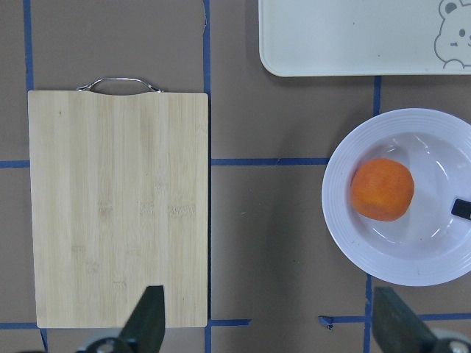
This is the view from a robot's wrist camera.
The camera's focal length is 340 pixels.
Is the right half of the image free of the plate seen at (421,249)?
=> no
Should a rope on the plate seen at (421,249) be pulled leftwards to centre it in the frame?
=> yes
